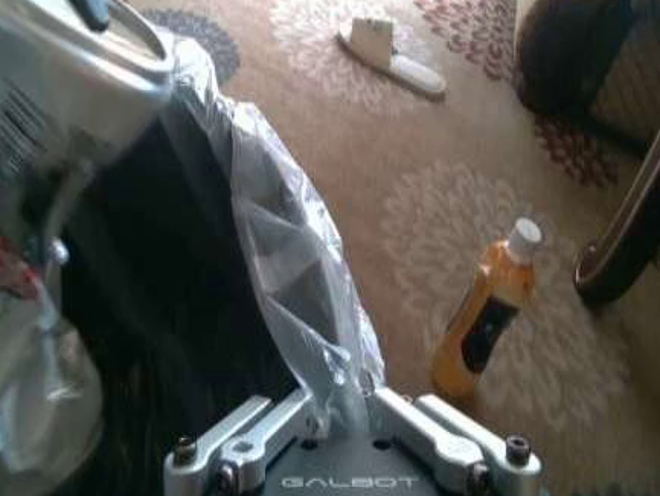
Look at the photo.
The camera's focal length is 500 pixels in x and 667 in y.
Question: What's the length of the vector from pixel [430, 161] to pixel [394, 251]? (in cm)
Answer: 24.7 centimeters.

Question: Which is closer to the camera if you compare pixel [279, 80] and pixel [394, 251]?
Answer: Pixel [394, 251].

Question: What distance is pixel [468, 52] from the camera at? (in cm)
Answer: 135.2 centimeters.

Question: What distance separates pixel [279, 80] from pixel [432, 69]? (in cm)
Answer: 42.3 centimeters.

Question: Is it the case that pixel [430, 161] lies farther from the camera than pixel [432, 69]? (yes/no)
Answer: No.

